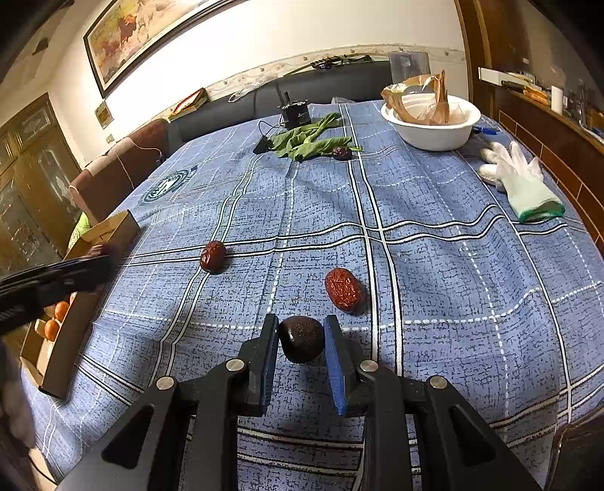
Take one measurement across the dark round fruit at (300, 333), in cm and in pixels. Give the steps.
Physical size ~ 2.5 cm
Endpoints: (295, 315), (309, 361)
Apparent size = sqrt((309 - 295)**2 + (361 - 315)**2) = 48 px
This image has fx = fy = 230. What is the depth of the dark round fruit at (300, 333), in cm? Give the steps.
Distance from the camera = focal length * physical size / apparent size = 230 * 2.5 / 48 = 12.0 cm
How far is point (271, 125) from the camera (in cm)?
51.3
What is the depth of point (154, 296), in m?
0.199
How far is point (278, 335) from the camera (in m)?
0.111
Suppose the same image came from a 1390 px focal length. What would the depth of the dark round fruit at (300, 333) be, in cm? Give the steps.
Distance from the camera = focal length * physical size / apparent size = 1390 * 2.5 / 48 = 72.4 cm
